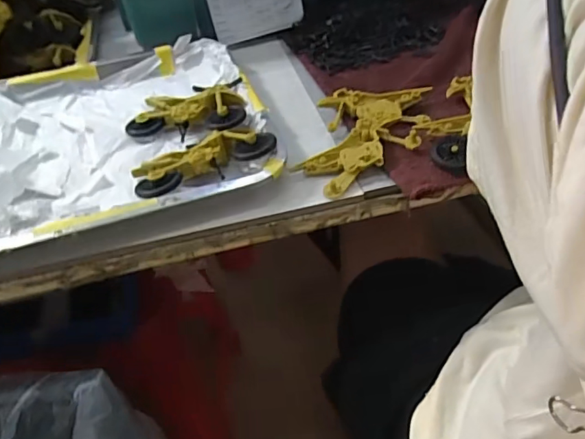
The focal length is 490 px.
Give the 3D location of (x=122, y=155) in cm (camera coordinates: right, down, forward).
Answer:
(-15.7, -5.8, 45.1)

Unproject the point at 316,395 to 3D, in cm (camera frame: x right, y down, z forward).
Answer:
(5.6, 40.7, 109.4)

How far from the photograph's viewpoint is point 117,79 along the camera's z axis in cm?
54.6

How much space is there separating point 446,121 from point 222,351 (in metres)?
0.826

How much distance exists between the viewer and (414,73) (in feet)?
1.686

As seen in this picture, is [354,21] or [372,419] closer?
[372,419]

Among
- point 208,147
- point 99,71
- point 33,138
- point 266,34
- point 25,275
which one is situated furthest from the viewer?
point 266,34

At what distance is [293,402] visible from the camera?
108.0 cm

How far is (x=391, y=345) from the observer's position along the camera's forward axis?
445 millimetres

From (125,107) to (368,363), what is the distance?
351mm

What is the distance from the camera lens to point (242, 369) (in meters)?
1.099

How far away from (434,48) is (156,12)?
1.067ft

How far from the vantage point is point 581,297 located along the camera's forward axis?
130mm

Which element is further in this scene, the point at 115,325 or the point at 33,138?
the point at 115,325

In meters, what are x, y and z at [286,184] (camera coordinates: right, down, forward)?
(-0.005, -0.029, 0.414)

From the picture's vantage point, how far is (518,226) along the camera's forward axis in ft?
0.761

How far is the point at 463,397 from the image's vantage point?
0.376 meters

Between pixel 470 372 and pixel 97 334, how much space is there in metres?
0.525

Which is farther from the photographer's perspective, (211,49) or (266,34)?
(266,34)

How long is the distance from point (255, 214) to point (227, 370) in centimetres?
78.5

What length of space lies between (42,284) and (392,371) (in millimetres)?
305

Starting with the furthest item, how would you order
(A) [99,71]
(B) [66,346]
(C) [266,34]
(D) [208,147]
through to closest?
(B) [66,346], (C) [266,34], (A) [99,71], (D) [208,147]

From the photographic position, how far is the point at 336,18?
579 mm
